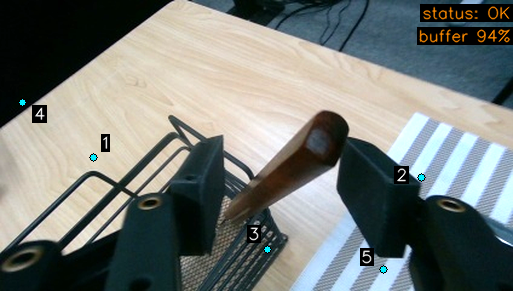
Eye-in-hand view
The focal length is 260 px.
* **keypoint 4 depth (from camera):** 0.710 metres.
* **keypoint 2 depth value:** 0.248 metres.
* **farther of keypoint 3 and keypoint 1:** Keypoint 1.
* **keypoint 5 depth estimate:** 0.215 metres.
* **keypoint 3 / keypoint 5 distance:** 0.098 metres.
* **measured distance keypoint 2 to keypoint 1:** 0.389 metres.
